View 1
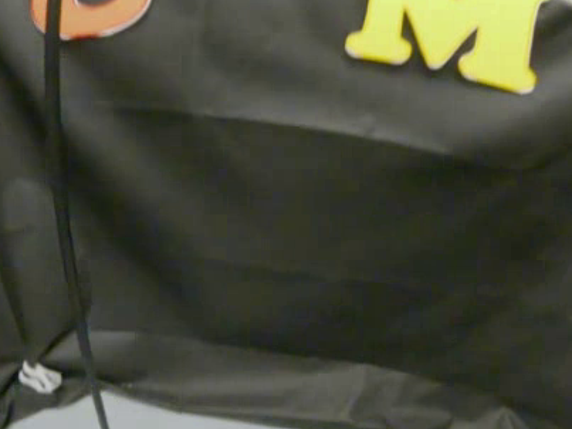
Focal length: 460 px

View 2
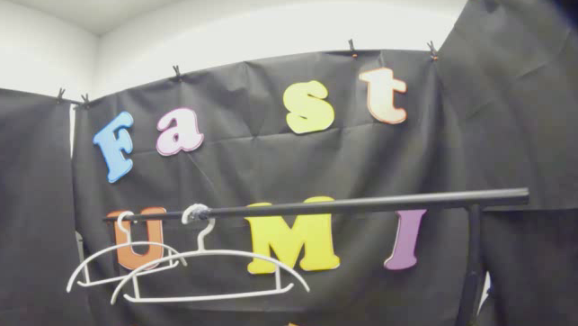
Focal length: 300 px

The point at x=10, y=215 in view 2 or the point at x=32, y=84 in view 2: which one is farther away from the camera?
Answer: point at x=32, y=84 in view 2
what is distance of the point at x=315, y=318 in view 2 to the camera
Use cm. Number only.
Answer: 89.0
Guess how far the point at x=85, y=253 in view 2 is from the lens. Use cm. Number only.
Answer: 98.2
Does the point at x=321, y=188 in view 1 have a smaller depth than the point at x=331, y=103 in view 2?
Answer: yes
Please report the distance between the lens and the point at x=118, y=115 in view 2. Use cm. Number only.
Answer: 117.0
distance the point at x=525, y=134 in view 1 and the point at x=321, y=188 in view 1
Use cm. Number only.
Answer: 37.6
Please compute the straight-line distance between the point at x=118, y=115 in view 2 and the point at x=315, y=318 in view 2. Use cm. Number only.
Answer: 129.7
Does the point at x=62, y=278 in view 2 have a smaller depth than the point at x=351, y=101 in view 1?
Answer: no
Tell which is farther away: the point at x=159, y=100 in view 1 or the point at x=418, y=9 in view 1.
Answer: point at x=159, y=100 in view 1
